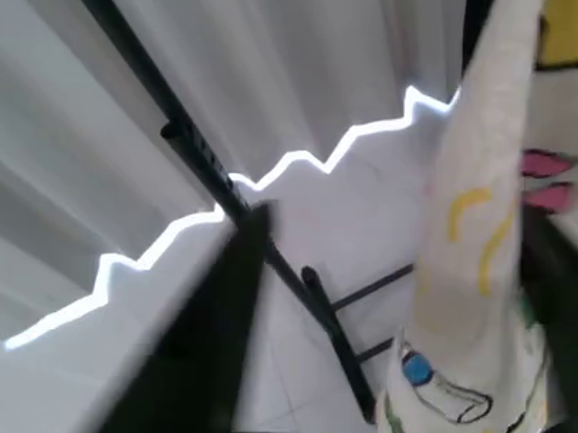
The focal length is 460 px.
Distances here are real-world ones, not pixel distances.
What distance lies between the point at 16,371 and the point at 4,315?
149mm

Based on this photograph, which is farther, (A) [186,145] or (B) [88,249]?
(B) [88,249]

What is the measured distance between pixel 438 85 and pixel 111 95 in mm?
788

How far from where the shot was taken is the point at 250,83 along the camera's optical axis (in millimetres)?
1048

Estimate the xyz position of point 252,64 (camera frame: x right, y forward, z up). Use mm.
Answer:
(-74, 1011, 324)

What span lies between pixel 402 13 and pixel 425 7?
53 mm

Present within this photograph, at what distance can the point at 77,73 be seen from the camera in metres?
0.910

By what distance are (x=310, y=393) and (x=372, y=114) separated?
723 millimetres

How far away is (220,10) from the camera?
905mm

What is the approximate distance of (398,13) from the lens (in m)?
1.018

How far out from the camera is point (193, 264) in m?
1.272

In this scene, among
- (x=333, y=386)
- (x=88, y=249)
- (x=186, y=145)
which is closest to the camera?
(x=186, y=145)

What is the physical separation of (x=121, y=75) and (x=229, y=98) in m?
0.222

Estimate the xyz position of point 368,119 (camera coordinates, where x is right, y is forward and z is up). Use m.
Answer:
(0.219, 1.237, 0.261)

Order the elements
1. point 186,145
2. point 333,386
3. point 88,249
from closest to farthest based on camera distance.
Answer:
point 186,145, point 333,386, point 88,249

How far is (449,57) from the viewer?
1.124 meters

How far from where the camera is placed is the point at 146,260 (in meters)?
1.320

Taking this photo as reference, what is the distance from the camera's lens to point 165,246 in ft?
4.340

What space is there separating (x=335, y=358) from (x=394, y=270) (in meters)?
0.253

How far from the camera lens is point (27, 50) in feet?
2.805

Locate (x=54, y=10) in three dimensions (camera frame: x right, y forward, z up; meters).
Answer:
(-0.382, 0.823, 0.340)

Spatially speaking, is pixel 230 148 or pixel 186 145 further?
pixel 230 148

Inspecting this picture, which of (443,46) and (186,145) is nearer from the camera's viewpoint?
(186,145)
